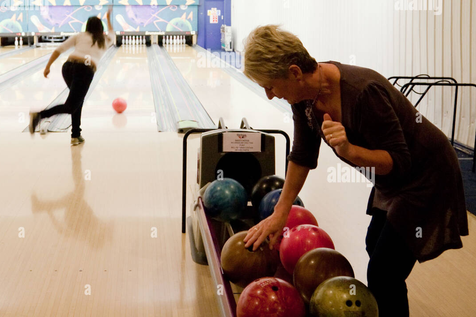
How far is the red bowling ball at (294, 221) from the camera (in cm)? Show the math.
Opposite edges: (275, 245), (316, 220)
Actual span ≈ 20.1 cm
Apparent span = sqrt((316 - 275)^2 + (245 - 220)^2) = 48 px
Focal length ≈ 520 px
Distance = focal length * actual span / apparent span = 520 * 20.1 / 48 = 217.8 cm
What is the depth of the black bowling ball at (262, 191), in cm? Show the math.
Opposite edges: (252, 205), (283, 178)
Actual span ≈ 19.2 cm
Apparent span = sqrt((283 - 252)^2 + (205 - 178)^2) = 41 px
Distance = focal length * actual span / apparent span = 520 * 19.2 / 41 = 243.5 cm
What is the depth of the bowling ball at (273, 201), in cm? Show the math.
Opposite edges: (258, 213), (300, 199)
Actual span ≈ 19.1 cm
Apparent span = sqrt((300 - 258)^2 + (213 - 199)^2) = 44 px
Distance = focal length * actual span / apparent span = 520 * 19.1 / 44 = 225.7 cm
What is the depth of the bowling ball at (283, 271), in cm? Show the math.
Opposite edges: (274, 273), (293, 281)
Actual span ≈ 7.6 cm
Apparent span = sqrt((293 - 274)^2 + (281 - 273)^2) = 21 px
Distance = focal length * actual span / apparent span = 520 * 7.6 / 21 = 188.2 cm
